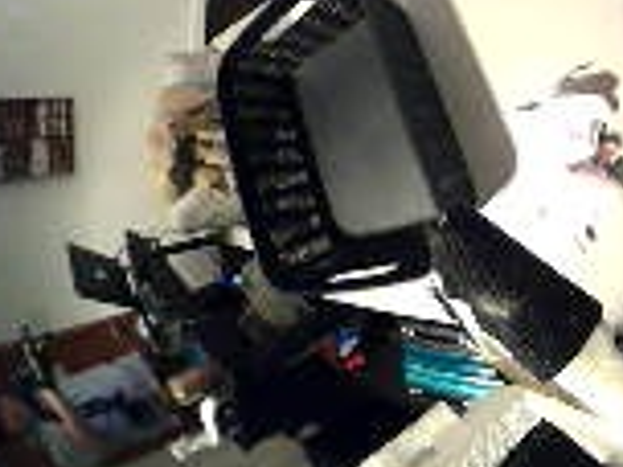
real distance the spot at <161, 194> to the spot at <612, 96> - 114.4cm
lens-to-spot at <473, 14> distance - 26.7cm
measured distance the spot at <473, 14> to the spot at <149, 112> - 252.0cm
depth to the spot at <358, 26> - 38.4cm
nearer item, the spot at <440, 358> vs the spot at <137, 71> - the spot at <440, 358>
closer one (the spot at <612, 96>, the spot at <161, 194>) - the spot at <612, 96>
